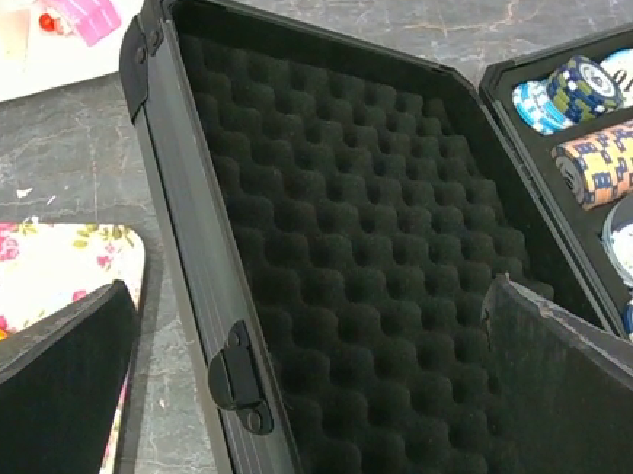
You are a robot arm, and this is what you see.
From the lens, the spot at (287, 169) is about 27 centimetres away.
From the lens, the spot at (357, 415) is about 22 centimetres away.
From the lens, the spot at (613, 89) is about 37 centimetres away.
